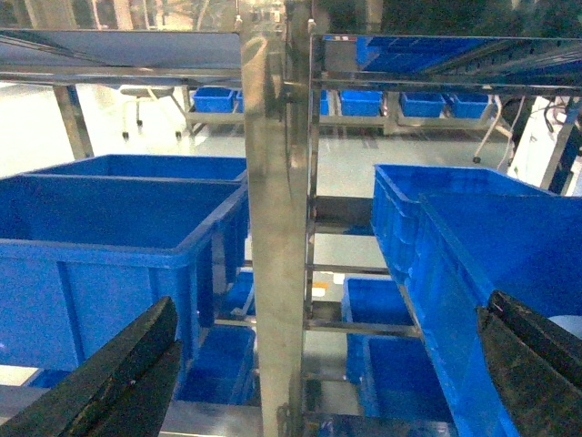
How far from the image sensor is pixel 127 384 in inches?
2.97

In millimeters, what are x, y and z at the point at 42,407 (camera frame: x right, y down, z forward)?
(-45, 31, 64)

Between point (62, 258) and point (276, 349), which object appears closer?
point (276, 349)

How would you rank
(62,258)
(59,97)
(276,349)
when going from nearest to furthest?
(276,349) < (62,258) < (59,97)

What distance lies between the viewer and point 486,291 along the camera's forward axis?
13.02 inches

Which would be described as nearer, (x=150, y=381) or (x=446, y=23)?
(x=150, y=381)

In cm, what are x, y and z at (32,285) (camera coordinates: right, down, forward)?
(-28.8, 6.4, 39.5)

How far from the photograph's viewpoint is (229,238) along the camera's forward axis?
59.0 cm

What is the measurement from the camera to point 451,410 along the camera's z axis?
398 mm

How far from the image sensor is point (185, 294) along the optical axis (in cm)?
41.2

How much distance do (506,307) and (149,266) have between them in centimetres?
33.9

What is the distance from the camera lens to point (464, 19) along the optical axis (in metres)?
0.177

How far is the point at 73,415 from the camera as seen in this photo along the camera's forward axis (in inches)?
2.45

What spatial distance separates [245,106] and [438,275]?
1.196 ft

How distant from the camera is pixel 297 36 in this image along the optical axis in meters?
0.184

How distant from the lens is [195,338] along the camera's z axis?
0.451 metres

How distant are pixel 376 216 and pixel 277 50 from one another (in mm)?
756

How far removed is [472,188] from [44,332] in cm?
99.2

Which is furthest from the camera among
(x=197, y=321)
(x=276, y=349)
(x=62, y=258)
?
(x=197, y=321)

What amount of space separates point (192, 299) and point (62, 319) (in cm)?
14.2

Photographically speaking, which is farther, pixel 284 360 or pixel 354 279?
pixel 354 279

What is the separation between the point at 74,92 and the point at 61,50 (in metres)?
0.685

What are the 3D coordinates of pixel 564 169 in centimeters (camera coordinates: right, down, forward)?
(67.4, -14.5, 93.1)
